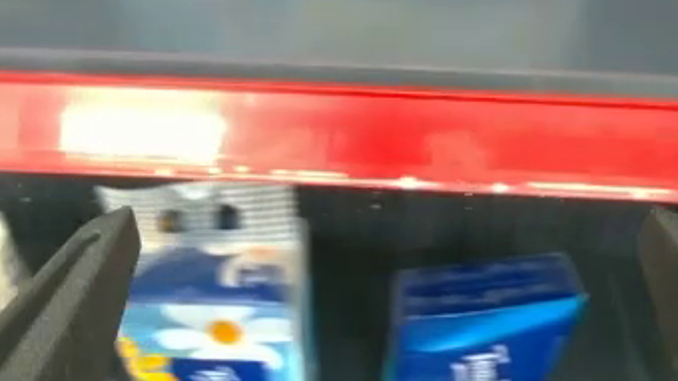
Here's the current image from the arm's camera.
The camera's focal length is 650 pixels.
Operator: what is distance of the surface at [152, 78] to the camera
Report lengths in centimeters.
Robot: The surface at [152, 78] sits about 25.1 cm away.
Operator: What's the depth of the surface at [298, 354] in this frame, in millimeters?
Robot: Maybe 445 mm.
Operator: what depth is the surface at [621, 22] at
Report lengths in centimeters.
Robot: Maybe 27.2 cm.
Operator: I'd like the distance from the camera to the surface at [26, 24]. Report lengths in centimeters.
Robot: About 26.6 cm.
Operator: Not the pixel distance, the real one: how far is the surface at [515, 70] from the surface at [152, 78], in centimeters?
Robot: I get 13.6 cm.
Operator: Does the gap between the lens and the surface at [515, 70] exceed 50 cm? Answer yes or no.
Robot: No.
